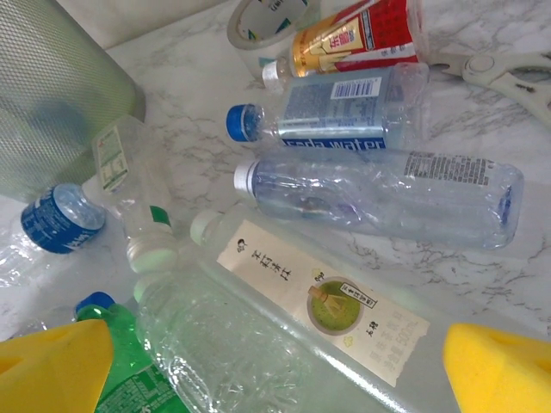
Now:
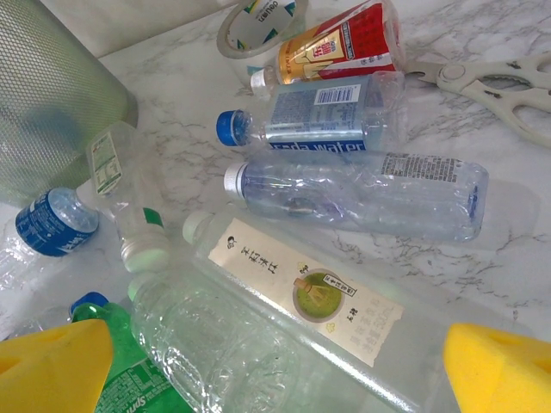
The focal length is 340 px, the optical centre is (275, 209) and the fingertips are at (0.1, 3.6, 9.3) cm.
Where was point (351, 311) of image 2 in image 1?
[371, 324]
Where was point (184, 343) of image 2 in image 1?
[191, 353]
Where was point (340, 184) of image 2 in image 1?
[359, 185]
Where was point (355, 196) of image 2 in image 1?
[375, 198]
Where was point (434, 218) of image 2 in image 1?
[461, 224]
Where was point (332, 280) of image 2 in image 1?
[350, 290]
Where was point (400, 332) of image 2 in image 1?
[425, 350]
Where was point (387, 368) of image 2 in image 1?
[411, 389]
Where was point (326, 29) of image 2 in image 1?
[344, 18]
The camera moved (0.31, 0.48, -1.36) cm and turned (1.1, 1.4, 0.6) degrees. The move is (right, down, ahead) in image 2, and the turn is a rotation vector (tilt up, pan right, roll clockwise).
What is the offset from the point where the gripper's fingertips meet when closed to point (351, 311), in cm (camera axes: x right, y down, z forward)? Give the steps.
Same point in image 1: (371, 324)
Lens distortion: small
Without the rotation = (371, 324) rotated by (-1.1, -1.4, -0.6) degrees = (364, 330)
Shift in y = 330 - 311 = 19 px
Pixels from centre = 330 - 209 = 121 px
Depth = (focal length × move down - pixels from centre × move ahead) / shift = (340 × 0.48 - 121 × (-1.36)) / 19 = (163.2 - (-164.56)) / 19 = 327.76 / 19 = 17.3 cm
Right of the camera = (x - centre x) × depth / focal length = (351 - 275) × 17.3 / 340 = 3.9 cm
Down from the camera = (y - centre y) × depth / focal length = (311 - 209) × 17.3 / 340 = 5.2 cm
From the fingertips = (right, down, depth) - fingertips = (3.9, 5.2, 17.3) - (0.1, 3.6, 9.3) = (3.8, 1.6, 8.0) cm
Between the fingers? no
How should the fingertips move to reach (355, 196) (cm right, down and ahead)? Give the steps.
Same point in image 1: (375, 198)
Lens distortion: small
Without the rotation = (375, 198) rotated by (-1.1, -1.4, -0.6) degrees = (366, 204)
Shift in x = 366 - 355 = 11 px
Pixels from centre = 366 - 275 = 91 px
Depth = (focal length × move right - pixels from centre × move ahead) / shift = (340 × 0.31 - 91 × (-1.36)) / 11 = (105.4 - (-123.76)) / 11 = 229.16 / 11 = 20.8 cm
Right of the camera = (x - centre x) × depth / focal length = (355 - 275) × 20.8 / 340 = 4.9 cm
Down from the camera = (y - centre y) × depth / focal length = (196 - 209) × 20.8 / 340 = -0.8 cm
From the fingertips = (right, down, depth) - fingertips = (4.9, -0.8, 20.8) - (0.1, 3.6, 9.3) = (4.8, -4.4, 11.5) cm
Between the fingers? no
